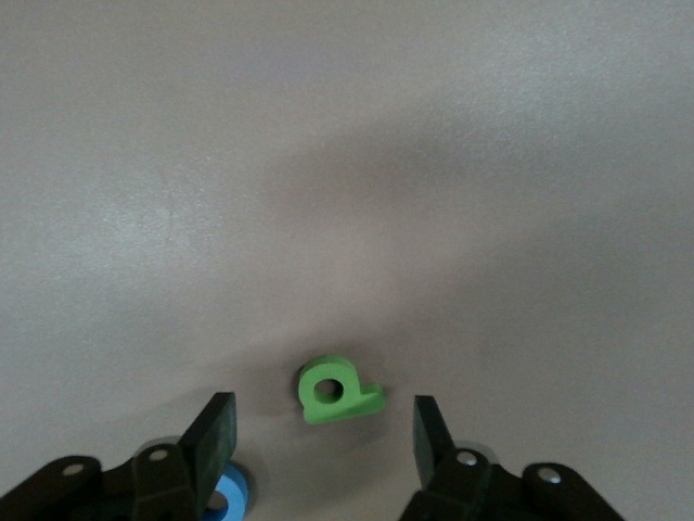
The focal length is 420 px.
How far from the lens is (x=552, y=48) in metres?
0.155

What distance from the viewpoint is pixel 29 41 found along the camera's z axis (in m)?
0.146

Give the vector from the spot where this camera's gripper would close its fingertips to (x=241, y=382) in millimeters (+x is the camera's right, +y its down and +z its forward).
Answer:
(-34, -15, 5)

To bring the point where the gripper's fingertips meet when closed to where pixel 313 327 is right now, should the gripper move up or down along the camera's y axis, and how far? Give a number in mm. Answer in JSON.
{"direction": "up", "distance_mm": 38}

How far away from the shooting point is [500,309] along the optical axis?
17.0 centimetres

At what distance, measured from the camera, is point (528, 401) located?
17.7 cm

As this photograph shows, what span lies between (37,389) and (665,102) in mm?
270

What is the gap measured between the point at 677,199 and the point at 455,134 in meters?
0.094

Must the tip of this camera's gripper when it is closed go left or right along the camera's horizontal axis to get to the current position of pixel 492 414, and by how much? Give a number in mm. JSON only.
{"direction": "right", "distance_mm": 71}

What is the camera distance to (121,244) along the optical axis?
15.8 centimetres

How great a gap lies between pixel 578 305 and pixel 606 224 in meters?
0.034

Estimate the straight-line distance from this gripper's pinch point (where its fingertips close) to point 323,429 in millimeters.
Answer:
12

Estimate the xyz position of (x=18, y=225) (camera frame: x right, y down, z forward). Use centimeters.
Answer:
(-12.4, -1.5, 15.6)

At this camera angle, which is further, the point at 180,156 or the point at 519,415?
the point at 519,415

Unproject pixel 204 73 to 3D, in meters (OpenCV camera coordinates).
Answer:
(-0.053, -0.069, 0.150)

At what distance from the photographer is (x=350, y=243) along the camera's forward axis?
0.163 meters

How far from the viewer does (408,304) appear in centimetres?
16.7

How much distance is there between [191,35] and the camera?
0.148 meters

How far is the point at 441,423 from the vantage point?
13.1cm

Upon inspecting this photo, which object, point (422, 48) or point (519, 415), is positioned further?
point (519, 415)

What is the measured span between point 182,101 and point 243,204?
0.139 feet

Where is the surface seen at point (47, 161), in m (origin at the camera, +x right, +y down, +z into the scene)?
(-0.111, -0.038, 0.152)

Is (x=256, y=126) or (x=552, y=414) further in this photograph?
(x=552, y=414)

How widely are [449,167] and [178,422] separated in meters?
0.149

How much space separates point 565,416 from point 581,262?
67 mm
